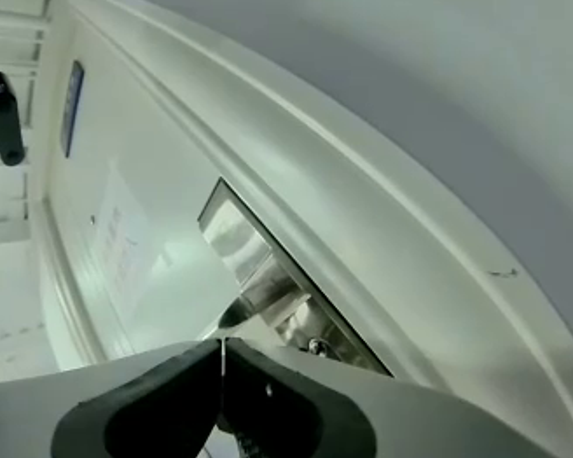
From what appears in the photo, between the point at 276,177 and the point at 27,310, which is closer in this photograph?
the point at 276,177

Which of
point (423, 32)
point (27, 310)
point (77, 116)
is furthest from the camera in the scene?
point (27, 310)

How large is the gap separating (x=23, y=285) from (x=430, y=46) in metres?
1.98

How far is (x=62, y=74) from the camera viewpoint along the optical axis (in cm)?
51.9

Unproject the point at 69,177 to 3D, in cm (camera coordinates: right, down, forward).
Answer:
(-60.0, -14.2, 56.5)

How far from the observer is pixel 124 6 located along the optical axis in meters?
0.25

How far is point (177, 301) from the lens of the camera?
1.162 ft

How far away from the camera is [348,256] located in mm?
177

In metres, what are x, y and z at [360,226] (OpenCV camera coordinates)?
(0.045, -0.001, 0.165)

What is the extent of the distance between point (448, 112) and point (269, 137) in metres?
0.12

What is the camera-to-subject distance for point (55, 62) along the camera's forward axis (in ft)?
1.77

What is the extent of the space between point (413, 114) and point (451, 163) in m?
0.04

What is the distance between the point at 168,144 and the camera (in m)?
0.31

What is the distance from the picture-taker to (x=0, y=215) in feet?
2.85

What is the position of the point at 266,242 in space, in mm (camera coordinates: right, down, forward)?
(-18, 12, 242)

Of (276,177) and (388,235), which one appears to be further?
(276,177)

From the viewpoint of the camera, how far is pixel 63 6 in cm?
49.0

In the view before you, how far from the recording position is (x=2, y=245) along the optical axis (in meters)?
0.88

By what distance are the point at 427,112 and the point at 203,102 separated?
0.591ft

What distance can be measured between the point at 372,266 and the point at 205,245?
0.652ft

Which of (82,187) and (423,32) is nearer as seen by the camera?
(423,32)

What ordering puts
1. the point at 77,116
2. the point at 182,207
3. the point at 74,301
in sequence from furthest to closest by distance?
1. the point at 74,301
2. the point at 77,116
3. the point at 182,207

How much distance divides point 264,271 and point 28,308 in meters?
1.98
